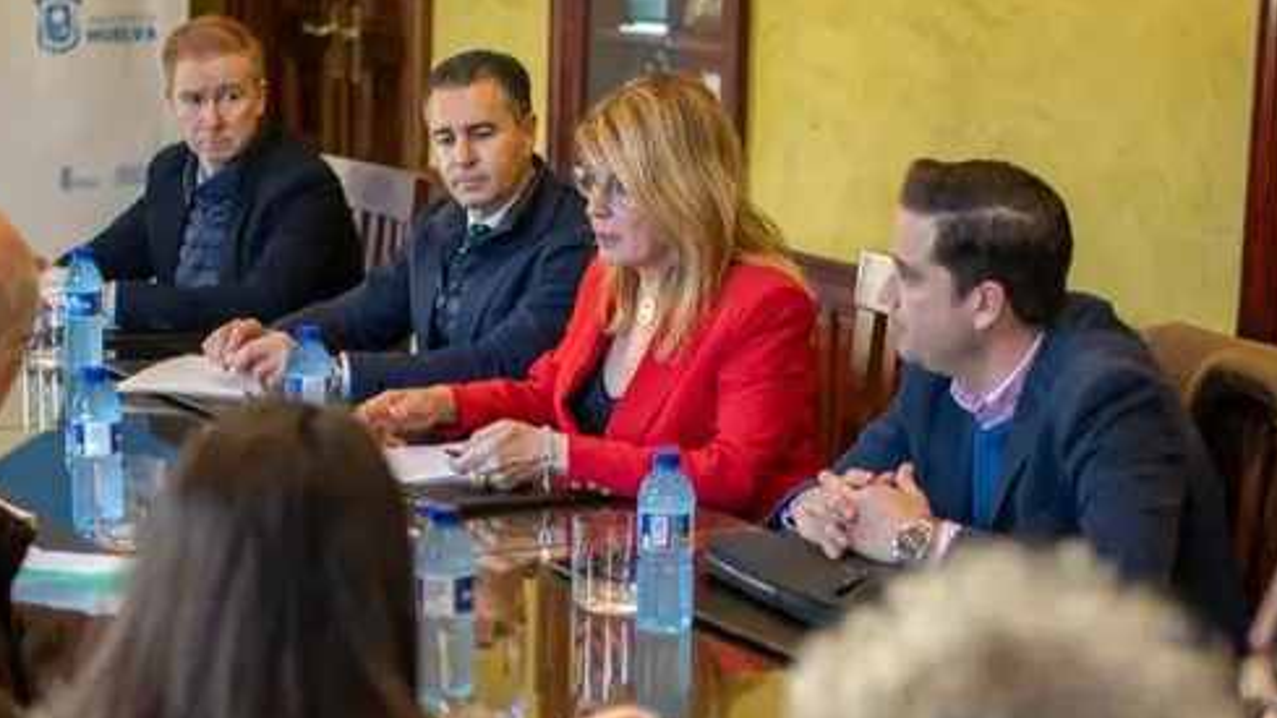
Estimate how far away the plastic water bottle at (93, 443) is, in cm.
352.7
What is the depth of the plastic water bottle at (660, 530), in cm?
294.9
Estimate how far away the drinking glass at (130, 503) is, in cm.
344.3
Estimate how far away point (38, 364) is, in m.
4.500
